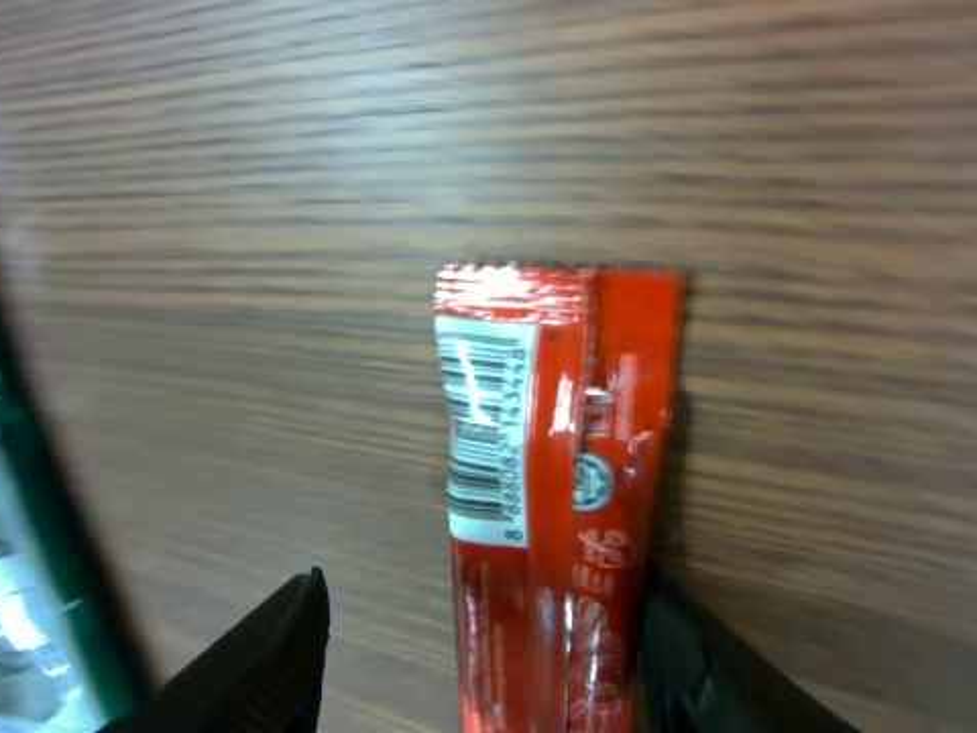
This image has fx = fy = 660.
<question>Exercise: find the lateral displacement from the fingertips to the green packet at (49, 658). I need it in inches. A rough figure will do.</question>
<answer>Left 4 inches</answer>
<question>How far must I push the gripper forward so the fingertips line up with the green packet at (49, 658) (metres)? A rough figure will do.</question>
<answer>Around 0.04 metres</answer>
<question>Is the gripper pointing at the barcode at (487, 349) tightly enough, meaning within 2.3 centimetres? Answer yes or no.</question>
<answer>No</answer>
